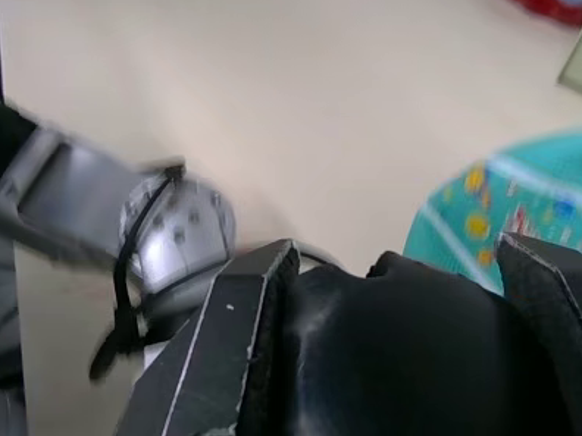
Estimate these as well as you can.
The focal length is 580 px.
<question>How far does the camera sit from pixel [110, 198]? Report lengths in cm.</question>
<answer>30.4 cm</answer>
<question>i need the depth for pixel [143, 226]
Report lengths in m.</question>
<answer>0.294 m</answer>
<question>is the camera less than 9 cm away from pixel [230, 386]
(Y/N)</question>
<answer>Y</answer>
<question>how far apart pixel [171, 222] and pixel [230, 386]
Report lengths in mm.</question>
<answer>238 mm</answer>
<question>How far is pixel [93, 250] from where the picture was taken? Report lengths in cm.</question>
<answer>30.1 cm</answer>
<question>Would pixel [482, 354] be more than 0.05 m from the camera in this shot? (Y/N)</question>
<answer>Y</answer>
